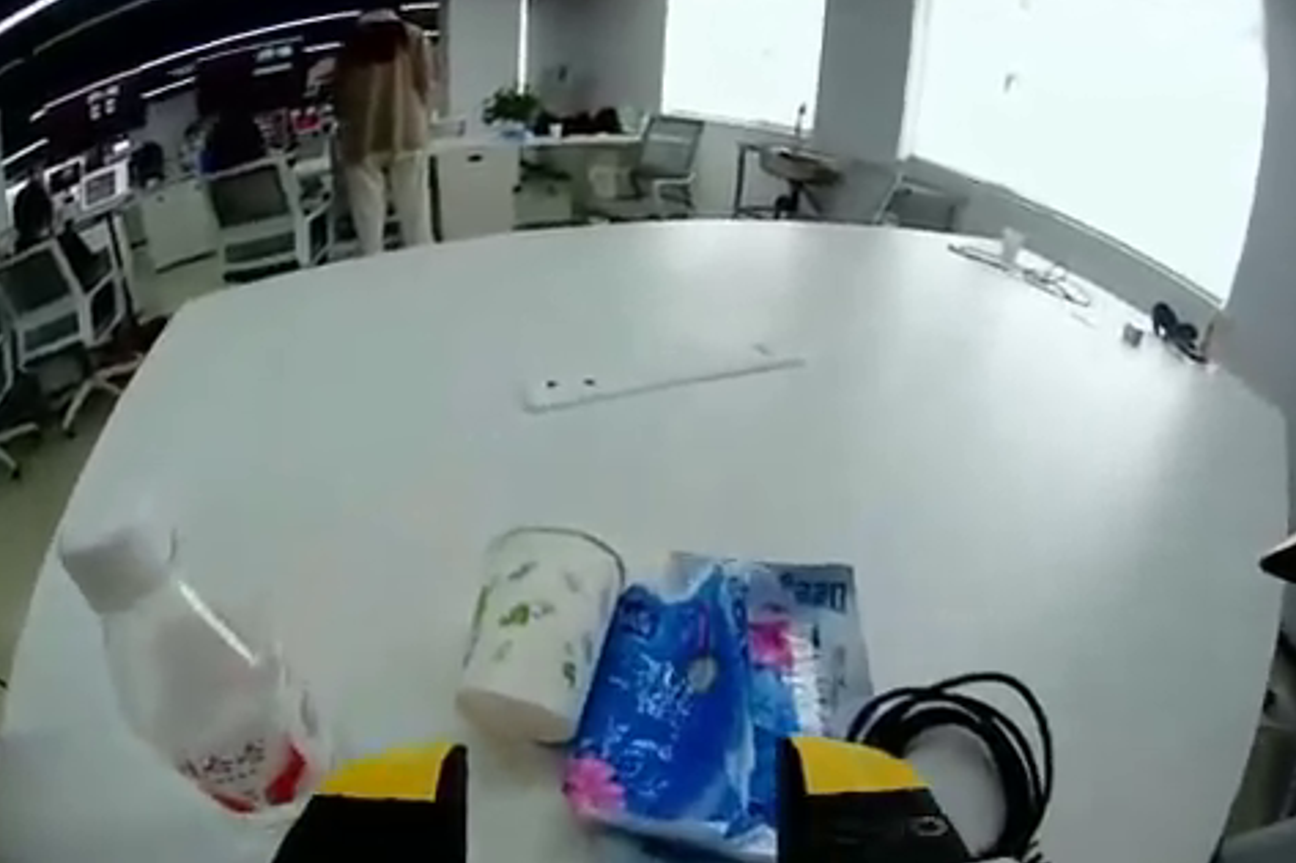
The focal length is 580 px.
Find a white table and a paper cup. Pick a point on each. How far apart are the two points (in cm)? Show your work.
White table: at (826, 415), depth ~ 47.6 cm
Paper cup: at (532, 634), depth ~ 21.8 cm
Difference in the image plane ~ 24.3 cm
Depth difference = 47.6 - 21.8 = 25.8 cm
Straight-line distance = sqrt(difference in the image plane**2 + depth difference**2) = sqrt(24.3**2 + 25.8**2) = 35.4 cm
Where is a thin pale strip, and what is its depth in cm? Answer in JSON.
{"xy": [656, 376], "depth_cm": 51.0}
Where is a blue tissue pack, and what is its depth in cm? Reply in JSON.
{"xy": [689, 694], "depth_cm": 23.6}
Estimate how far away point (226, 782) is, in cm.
12.4
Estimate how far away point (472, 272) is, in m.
0.747
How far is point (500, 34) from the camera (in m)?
4.241
